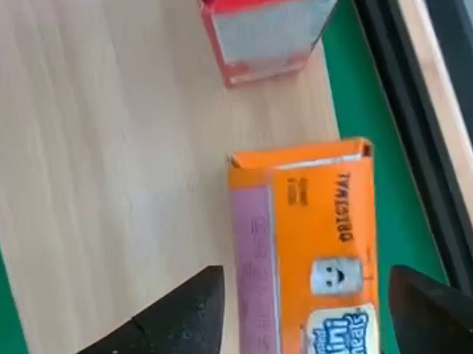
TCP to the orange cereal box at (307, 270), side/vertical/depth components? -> It needs 0.3 cm to the left, 0.2 cm up and 0.6 cm forward.
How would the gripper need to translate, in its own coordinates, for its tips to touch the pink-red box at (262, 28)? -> Estimate: 1.5 cm to the left, 6.4 cm up and 4.9 cm forward.
